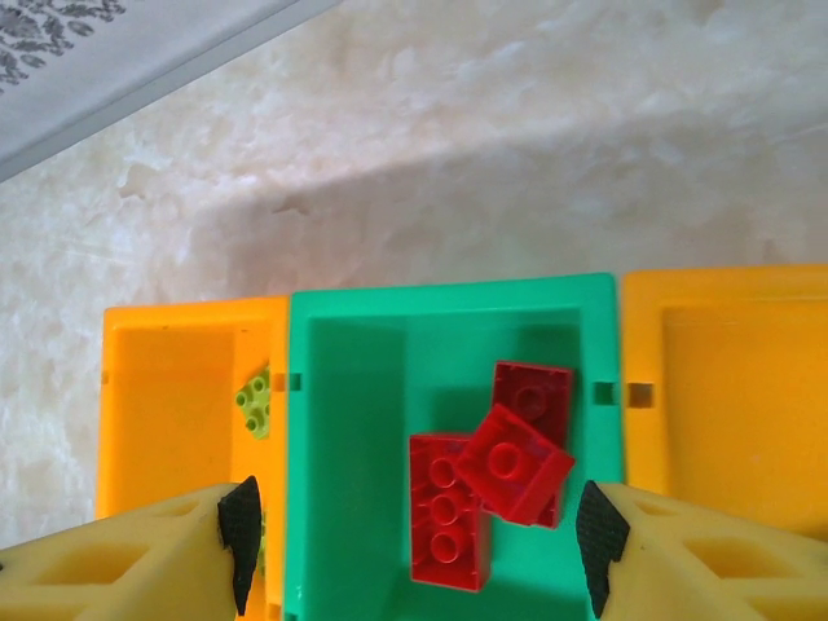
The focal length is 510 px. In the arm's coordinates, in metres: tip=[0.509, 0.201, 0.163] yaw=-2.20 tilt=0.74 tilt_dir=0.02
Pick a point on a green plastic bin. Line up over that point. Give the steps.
Green plastic bin: pixel (392, 365)
Going straight down, the gripper lands at: (551, 442)
Gap right in the picture ≈ -0.083 m
Gap up in the picture ≈ 0.029 m
Picture right, in the arm's axes = (cos(yaw), sin(yaw)) = (cos(-2.20), sin(-2.20)) = (-0.589, -0.808)
Picture up, in the arm's axes = (-sin(yaw), cos(yaw)) = (0.808, -0.589)
Move = gap right * picture right + gap up * picture up = -0.083 * (-0.589, -0.808) + 0.029 * (0.808, -0.589) = (0.072, 0.050) m
Goal = tip + move = (0.509, 0.201) + (0.072, 0.050) = (0.581, 0.251) m
Length of the move = sqrt(0.072^2 + 0.050^2) = 0.088 m
Lined up before the move (within 0.02 m)? 0.088 >= 0.02, so no
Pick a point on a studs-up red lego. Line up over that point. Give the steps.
Studs-up red lego: pixel (449, 523)
Going straight down, the gripper lands at: (551, 442)
Gap right in the picture ≈ -0.050 m
Gap up in the picture ≈ -0.040 m
Picture right, in the arm's axes = (cos(yaw), sin(yaw)) = (cos(-2.20), sin(-2.20)) = (-0.589, -0.808)
Picture up, in the arm's axes = (-sin(yaw), cos(yaw)) = (0.808, -0.589)
Move = gap right * picture right + gap up * picture up = -0.050 * (-0.589, -0.808) + (-0.040) * (0.808, -0.589) = (-0.003, 0.064) m
Goal = tip + move = (0.509, 0.201) + (-0.003, 0.064) = (0.506, 0.265) m
Length of the move = sqrt((-0.003)^2 + 0.064^2) = 0.064 m
Lined up before the move (within 0.02 m)? 0.064 >= 0.02, so no
